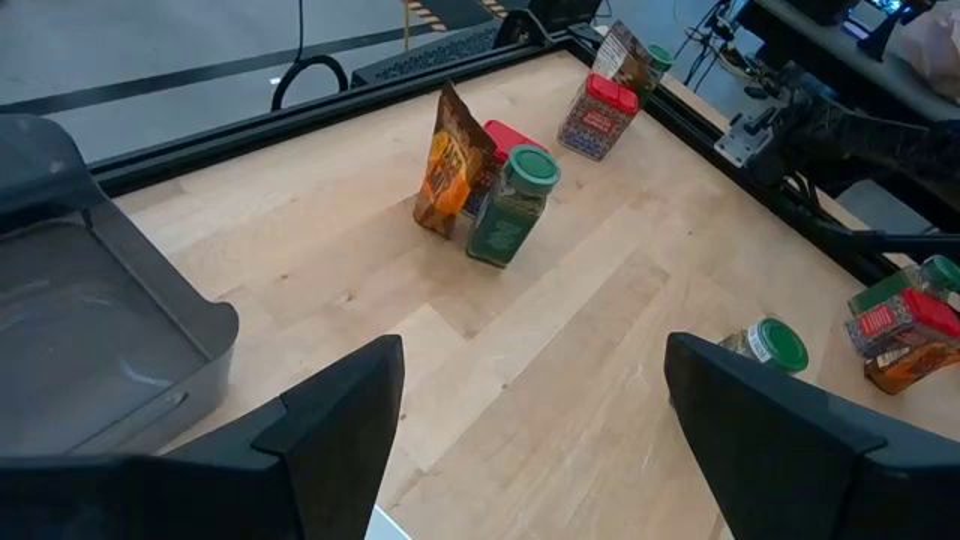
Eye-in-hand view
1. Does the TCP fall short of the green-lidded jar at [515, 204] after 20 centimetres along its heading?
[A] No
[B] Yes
B
